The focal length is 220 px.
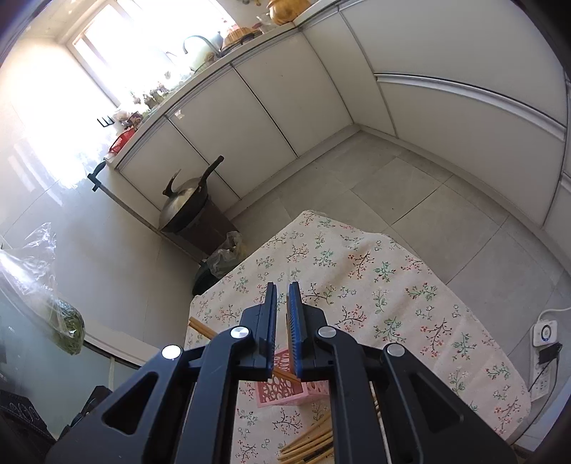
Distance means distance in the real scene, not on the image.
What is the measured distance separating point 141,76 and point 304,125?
52.46 inches

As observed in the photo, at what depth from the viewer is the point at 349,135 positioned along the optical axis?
1.202 meters

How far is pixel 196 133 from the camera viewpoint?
3.164 feet

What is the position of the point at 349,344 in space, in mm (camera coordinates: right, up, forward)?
(24, -39, 70)

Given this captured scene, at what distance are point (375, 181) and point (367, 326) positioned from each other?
29.41 inches

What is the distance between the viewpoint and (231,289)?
54.2 cm

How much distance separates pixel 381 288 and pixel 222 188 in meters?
1.047

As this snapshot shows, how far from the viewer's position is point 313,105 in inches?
40.62

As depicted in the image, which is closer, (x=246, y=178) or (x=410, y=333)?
(x=410, y=333)

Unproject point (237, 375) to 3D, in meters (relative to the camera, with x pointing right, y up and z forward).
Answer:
(-0.016, -0.049, 0.065)

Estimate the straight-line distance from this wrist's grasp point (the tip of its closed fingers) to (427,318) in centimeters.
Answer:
28.0

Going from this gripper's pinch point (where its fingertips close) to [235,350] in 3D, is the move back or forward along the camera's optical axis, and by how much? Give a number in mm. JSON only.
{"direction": "back", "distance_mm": 59}

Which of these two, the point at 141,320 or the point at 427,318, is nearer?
the point at 427,318

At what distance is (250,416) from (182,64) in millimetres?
1899

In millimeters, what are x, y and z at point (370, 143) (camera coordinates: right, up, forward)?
(491, 513, 1078)

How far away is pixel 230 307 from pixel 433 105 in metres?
0.857

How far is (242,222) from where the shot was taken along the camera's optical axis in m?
1.283

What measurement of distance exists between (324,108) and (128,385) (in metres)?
1.294

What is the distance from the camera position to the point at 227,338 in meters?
0.074

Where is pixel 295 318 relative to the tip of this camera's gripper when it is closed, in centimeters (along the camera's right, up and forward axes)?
(0.5, 0.1, -4.0)

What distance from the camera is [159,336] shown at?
66.0 cm

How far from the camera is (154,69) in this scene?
1073 mm

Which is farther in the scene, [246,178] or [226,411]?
[246,178]

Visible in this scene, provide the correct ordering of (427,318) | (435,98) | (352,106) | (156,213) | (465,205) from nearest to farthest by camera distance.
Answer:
(427,318) → (435,98) → (465,205) → (352,106) → (156,213)

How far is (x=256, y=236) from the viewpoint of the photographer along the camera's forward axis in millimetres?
1126

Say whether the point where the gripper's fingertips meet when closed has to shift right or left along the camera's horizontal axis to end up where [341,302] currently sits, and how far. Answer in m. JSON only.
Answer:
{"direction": "right", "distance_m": 0.107}

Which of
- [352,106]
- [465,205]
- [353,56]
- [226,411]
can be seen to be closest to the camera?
[226,411]
